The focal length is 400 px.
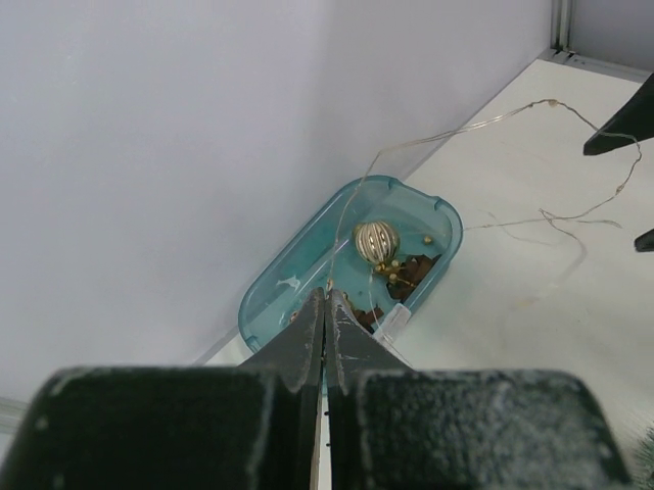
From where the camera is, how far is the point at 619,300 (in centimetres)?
52.7

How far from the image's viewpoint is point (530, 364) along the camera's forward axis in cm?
52.8

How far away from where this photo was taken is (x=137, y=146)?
0.49 meters

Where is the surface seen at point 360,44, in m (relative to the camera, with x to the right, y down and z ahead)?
(0.044, -0.303, 0.590)

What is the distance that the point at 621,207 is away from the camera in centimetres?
59.3

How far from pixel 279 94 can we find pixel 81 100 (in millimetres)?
244

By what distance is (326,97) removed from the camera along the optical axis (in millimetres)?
606

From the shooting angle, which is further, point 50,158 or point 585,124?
point 585,124

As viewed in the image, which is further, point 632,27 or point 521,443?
point 632,27

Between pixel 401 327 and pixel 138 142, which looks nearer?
pixel 138 142

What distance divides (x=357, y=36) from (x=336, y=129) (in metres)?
0.14

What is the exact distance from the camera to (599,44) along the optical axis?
806 mm

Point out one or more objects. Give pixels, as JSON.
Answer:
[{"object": "hair-thin wire", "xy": [450, 131]}]

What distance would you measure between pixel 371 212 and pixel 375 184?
0.06 m

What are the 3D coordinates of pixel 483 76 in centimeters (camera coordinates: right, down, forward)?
(30.1, -33.9, 77.9)

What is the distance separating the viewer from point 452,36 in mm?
680

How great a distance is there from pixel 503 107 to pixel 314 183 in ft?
1.39

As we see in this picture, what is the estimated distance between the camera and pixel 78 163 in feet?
1.52
